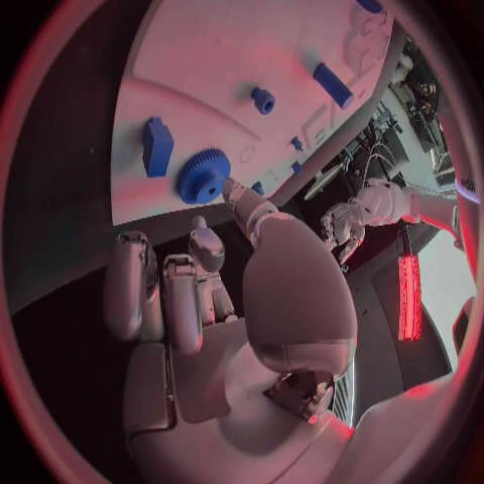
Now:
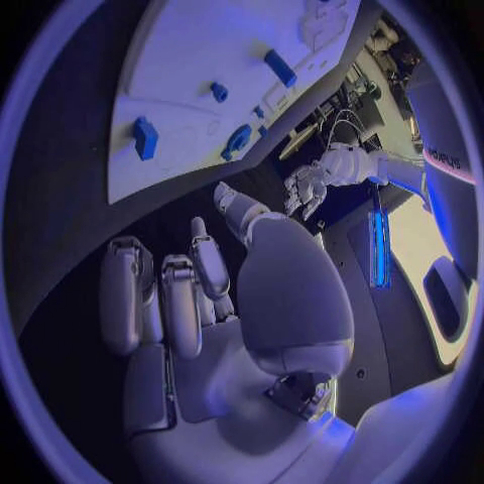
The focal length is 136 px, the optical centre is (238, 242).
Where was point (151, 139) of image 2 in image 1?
[163, 146]
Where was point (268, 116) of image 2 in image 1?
[305, 150]
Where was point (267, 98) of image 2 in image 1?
[307, 128]
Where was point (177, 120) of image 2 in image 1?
[205, 133]
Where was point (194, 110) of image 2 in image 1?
[226, 124]
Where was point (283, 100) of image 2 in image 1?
[321, 133]
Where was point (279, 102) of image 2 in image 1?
[317, 135]
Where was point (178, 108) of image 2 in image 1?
[207, 116]
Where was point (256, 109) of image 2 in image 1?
[294, 140]
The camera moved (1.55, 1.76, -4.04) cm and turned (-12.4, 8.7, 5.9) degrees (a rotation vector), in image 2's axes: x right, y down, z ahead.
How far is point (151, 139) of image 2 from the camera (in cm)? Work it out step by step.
Match in image 1: (163, 146)
Lens distortion: too large to triangulate
Estimated depth ~ 8.1 cm
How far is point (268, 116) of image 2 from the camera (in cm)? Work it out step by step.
Match in image 1: (305, 150)
Lens distortion: too large to triangulate
Estimated depth ~ 26.8 cm
